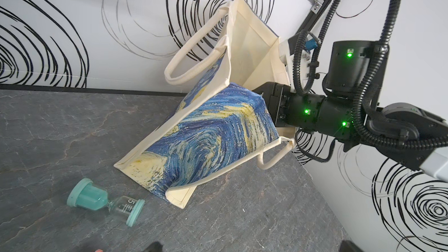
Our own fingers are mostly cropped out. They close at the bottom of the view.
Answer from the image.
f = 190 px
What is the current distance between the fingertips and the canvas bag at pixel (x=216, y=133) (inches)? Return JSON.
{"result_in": 9.4}
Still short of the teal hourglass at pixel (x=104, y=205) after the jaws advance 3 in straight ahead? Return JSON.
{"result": true}
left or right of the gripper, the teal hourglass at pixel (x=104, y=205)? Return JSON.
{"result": "left"}
